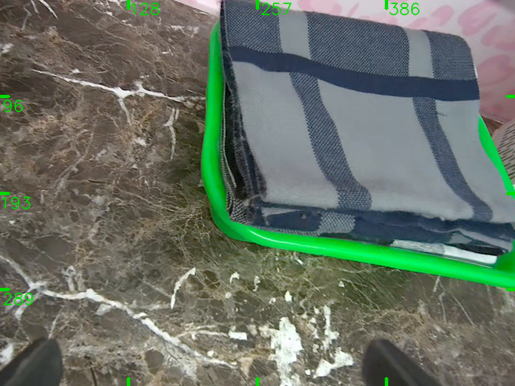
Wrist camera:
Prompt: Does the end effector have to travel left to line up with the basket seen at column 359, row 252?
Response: No.

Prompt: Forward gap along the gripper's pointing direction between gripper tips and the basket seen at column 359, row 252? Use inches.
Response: 6.1

